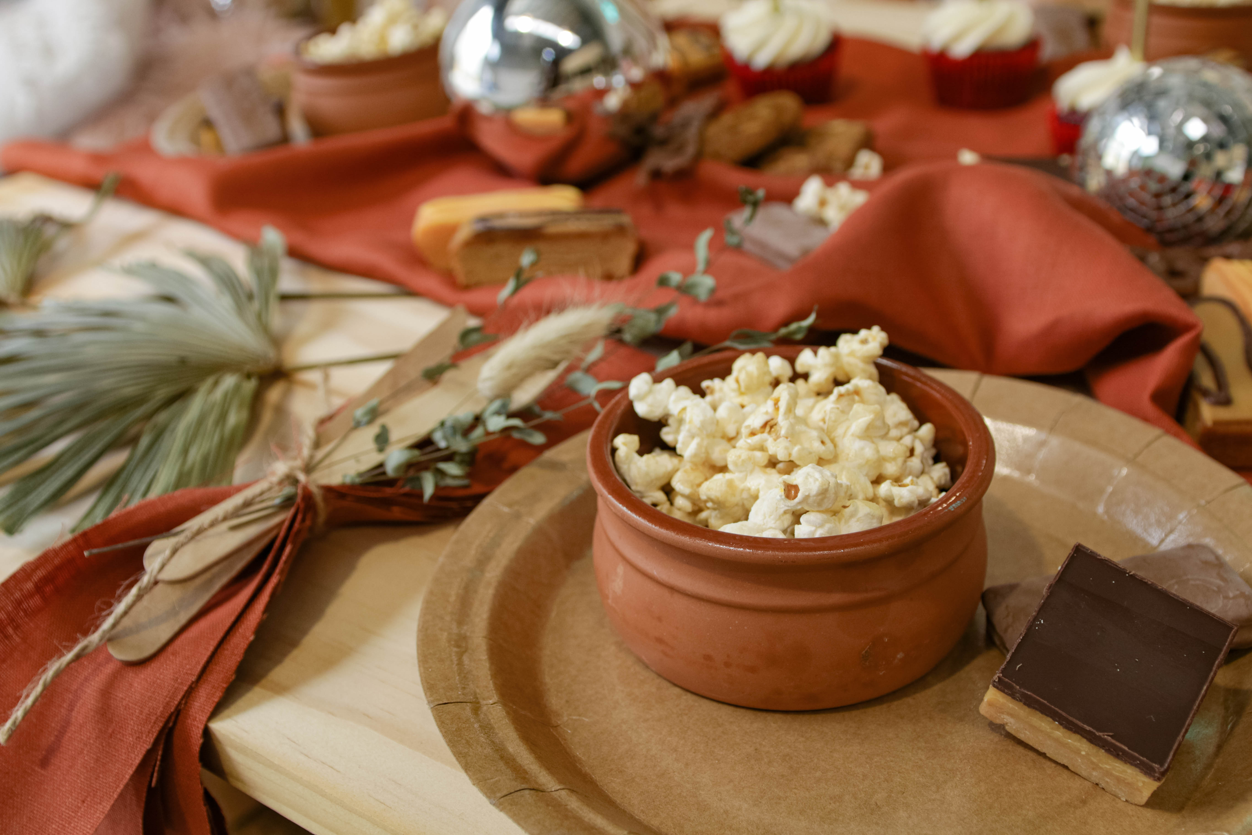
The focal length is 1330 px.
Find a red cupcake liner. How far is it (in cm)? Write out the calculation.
Location: (790, 77)
Endpoints: (731, 74), (838, 74)
Apparent size = 838 - 731 = 107 px
True size ~ 6.4 cm
Depth = focal length * true size / apparent size = 1330 * 6.4 / 107 = 79.6 cm
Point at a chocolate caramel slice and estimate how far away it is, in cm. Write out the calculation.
Location: (1109, 675)
Endpoints: (1062, 763), (1157, 585)
Apparent size = sqrt((1157 - 1062)**2 + (763 - 585)**2) = 202 px
True size ~ 5.5 cm
Depth = focal length * true size / apparent size = 1330 * 5.5 / 202 = 36.2 cm
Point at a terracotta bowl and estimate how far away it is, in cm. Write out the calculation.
Location: (794, 584)
Endpoints: (602, 591), (986, 557)
Apparent size = sqrt((986 - 602)**2 + (591 - 557)**2) = 386 px
True size ~ 11.0 cm
Depth = focal length * true size / apparent size = 1330 * 11.0 / 386 = 37.9 cm
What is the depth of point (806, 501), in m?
0.375
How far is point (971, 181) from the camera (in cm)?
55.1
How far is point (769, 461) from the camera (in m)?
0.404
